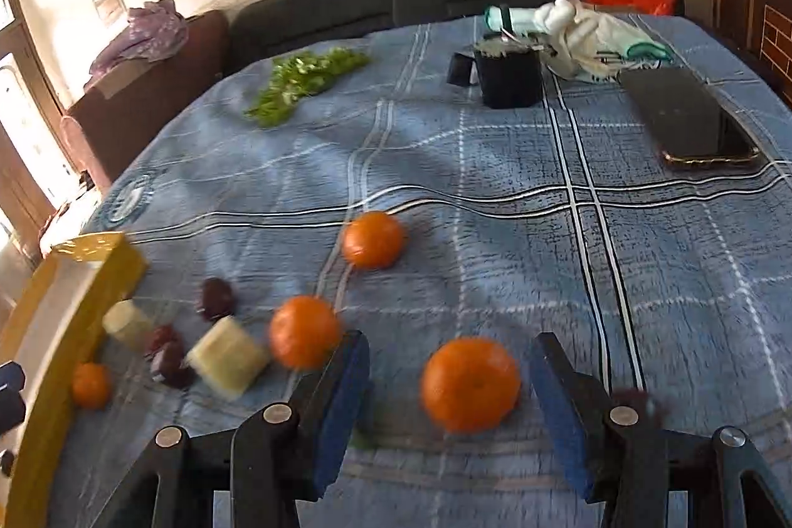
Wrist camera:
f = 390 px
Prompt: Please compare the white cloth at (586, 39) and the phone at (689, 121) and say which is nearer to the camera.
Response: phone

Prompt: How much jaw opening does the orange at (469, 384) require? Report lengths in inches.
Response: 1.5

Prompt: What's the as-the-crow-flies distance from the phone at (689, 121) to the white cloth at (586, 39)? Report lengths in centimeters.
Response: 12.7

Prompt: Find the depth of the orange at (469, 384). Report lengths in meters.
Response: 0.132

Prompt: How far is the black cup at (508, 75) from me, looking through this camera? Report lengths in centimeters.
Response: 29.6

